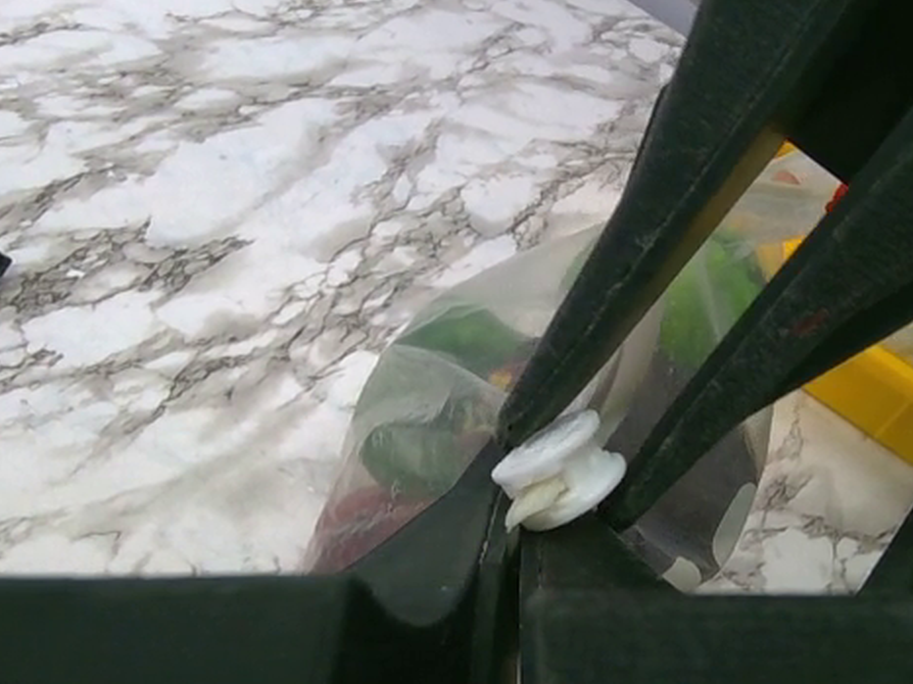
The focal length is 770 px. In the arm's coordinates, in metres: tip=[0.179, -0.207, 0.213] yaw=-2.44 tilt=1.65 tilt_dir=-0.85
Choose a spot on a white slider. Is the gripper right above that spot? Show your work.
White slider: pixel (557, 475)
Where the gripper would land: (522, 459)
Gap right in the image ≈ -0.002 m
Gap up in the image ≈ -0.029 m
Image right, in the arm's axes = (cos(yaw), sin(yaw)) = (cos(-2.44), sin(-2.44)) = (-0.764, -0.645)
Image up, in the arm's axes = (-sin(yaw), cos(yaw)) = (0.645, -0.764)
Move = gap right × image right + gap up × image up = -0.002 × (-0.764, -0.645) + (-0.029) × (0.645, -0.764) = (-0.017, 0.023) m
Goal = tip + move = (0.179, -0.207) + (-0.017, 0.023) = (0.162, -0.184) m
Length of the move = √((-0.017)² + 0.023²) = 0.029 m
Lined up (within 0.02 m)? 0.029 ≥ 0.02, so no
